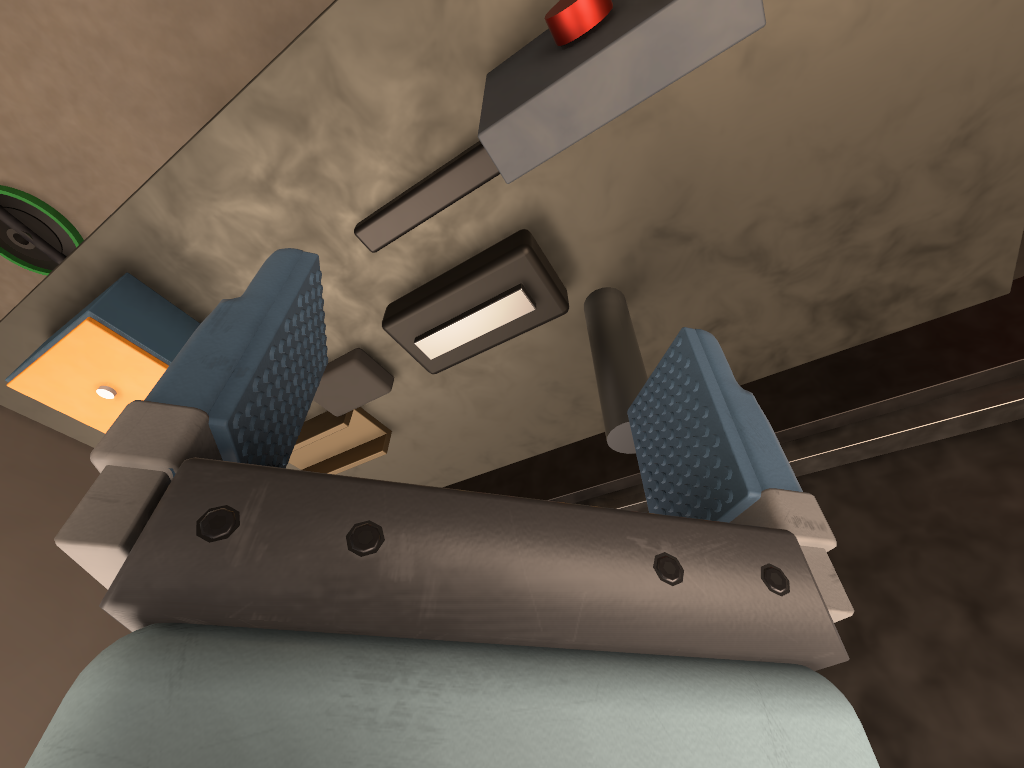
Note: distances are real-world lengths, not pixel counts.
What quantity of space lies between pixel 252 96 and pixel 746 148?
489 millimetres

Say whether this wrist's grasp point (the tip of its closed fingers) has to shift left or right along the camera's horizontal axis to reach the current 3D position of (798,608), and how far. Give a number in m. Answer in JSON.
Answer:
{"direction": "right", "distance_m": 0.046}

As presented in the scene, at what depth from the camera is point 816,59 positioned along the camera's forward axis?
1.356ft

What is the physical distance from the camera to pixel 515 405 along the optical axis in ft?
2.50

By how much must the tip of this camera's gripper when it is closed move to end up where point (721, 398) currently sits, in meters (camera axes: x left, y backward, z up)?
(-0.053, 0.023, -0.015)

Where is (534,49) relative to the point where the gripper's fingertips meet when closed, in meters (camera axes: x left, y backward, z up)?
(-0.022, -0.245, 0.263)

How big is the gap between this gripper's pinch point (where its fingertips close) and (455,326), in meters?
0.44

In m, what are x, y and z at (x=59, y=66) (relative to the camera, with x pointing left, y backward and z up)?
(1.119, -1.132, 0.785)

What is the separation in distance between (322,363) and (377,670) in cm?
9.3

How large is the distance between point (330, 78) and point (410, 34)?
0.09 meters

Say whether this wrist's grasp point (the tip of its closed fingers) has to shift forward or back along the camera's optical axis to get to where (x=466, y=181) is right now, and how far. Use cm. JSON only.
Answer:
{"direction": "forward", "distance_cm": 34.0}

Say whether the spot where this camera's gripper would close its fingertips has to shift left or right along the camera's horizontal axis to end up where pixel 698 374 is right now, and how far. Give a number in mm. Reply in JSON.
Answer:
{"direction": "right", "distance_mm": 50}

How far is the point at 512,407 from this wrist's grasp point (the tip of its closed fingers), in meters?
0.64

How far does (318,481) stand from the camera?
0.06 m

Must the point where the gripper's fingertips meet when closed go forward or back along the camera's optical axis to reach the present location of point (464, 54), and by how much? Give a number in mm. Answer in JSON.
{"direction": "forward", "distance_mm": 280}

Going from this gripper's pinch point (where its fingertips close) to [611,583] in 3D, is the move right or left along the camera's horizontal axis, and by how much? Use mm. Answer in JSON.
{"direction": "right", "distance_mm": 18}

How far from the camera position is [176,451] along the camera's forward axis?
0.07 metres

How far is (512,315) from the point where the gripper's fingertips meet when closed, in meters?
0.42

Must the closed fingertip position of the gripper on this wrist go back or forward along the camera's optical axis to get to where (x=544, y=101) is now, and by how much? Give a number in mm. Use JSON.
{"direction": "forward", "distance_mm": 166}

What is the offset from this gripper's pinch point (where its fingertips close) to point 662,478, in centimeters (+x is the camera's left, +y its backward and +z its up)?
(-4.4, 0.9, -3.6)
